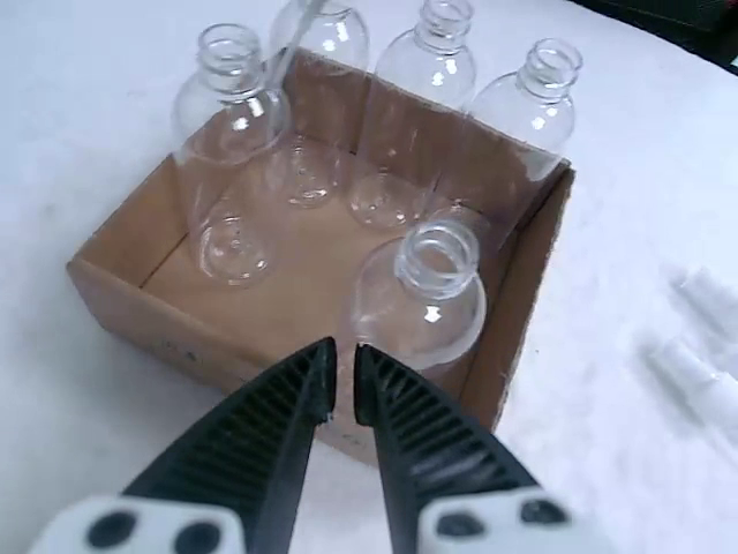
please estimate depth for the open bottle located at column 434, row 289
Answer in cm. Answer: Approximately 13.8 centimetres.
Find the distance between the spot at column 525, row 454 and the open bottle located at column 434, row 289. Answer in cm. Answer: Approximately 12.9 centimetres.
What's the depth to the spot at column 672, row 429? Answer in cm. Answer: Approximately 24.6 centimetres.
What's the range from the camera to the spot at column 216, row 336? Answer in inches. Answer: Approximately 7.1 inches.
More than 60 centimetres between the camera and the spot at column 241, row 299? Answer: No.
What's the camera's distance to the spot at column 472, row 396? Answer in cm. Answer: Approximately 22.0 centimetres.
